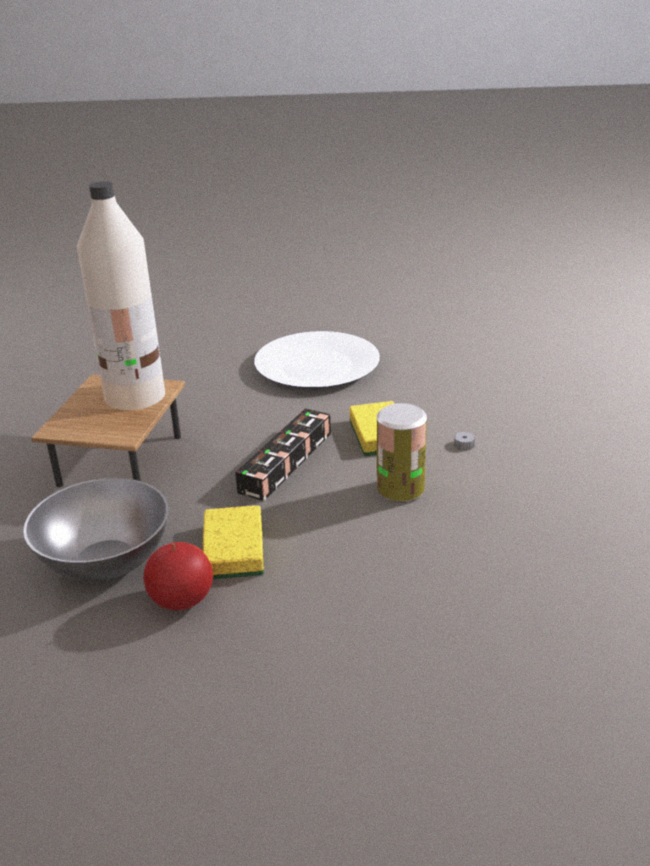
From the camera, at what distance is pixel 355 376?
1.519 metres

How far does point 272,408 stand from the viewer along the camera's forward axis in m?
1.471

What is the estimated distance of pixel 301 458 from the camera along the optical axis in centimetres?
131.9

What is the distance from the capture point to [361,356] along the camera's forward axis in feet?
5.245

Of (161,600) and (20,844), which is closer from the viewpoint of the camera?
(20,844)

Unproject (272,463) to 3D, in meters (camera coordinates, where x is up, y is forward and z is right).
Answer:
(-0.042, 1.260, -0.072)

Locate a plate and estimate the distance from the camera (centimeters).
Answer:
[316, 359], 161.1 centimeters

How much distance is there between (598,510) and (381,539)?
0.295 m

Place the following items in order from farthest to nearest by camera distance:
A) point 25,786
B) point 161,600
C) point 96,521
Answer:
point 96,521 > point 161,600 > point 25,786

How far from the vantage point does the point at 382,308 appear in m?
1.808

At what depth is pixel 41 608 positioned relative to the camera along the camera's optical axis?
3.513ft

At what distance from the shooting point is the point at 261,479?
4.025 feet

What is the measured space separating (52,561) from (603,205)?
5.934ft

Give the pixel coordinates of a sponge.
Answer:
(234, 541)

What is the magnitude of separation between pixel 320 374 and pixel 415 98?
2430 mm

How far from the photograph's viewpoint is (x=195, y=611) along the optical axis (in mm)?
1057

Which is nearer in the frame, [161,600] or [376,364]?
[161,600]

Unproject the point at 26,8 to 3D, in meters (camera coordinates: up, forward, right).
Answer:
(1.707, 3.641, -1.200)

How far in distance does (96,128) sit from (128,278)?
239.5 centimetres
